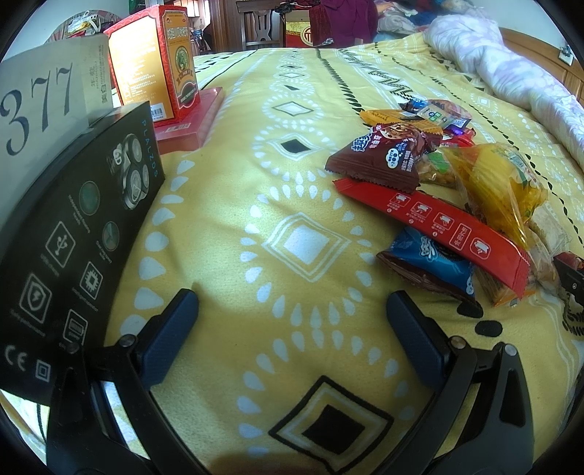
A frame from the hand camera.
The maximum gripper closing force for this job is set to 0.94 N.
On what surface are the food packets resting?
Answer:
A patterned yellow tablecloth
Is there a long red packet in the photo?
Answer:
Yes
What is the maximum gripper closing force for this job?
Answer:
The maximum gripper closing force is 0.94 N.
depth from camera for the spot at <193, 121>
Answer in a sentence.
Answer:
The spot at <193, 121> sits 20.1 cm from the camera.
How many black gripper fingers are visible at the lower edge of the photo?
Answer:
Two
